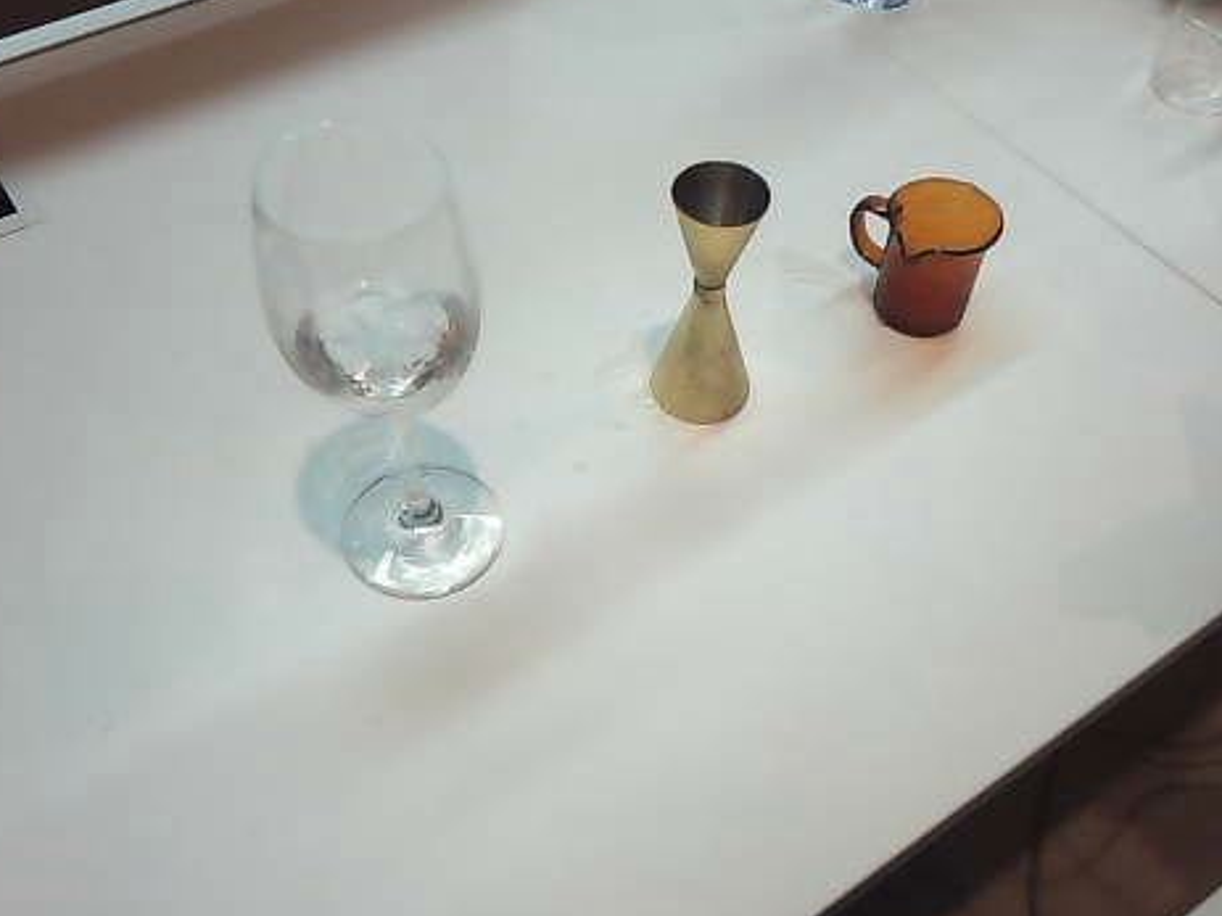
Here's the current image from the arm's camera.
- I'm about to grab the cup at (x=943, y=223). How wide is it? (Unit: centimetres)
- 6 centimetres
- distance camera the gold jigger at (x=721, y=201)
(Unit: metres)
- 0.53 metres
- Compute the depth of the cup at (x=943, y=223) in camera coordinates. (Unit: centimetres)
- 62 centimetres
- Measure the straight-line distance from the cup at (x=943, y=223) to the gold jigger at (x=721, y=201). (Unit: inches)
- 6 inches
